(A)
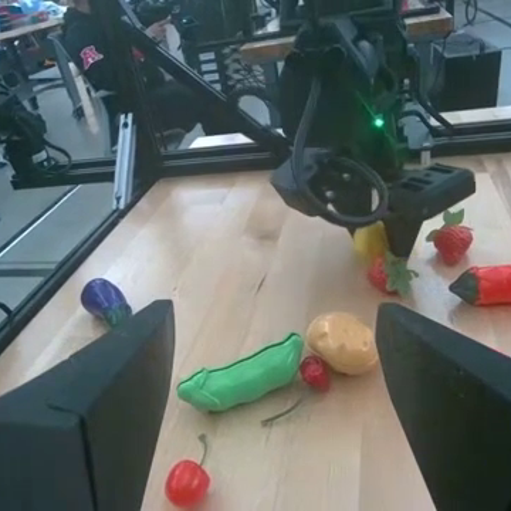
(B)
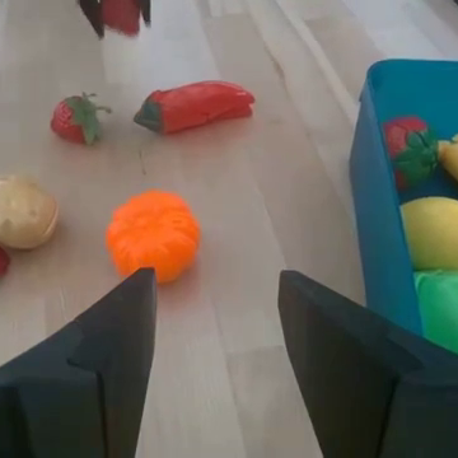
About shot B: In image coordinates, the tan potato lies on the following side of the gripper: left.
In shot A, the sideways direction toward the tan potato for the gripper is right.
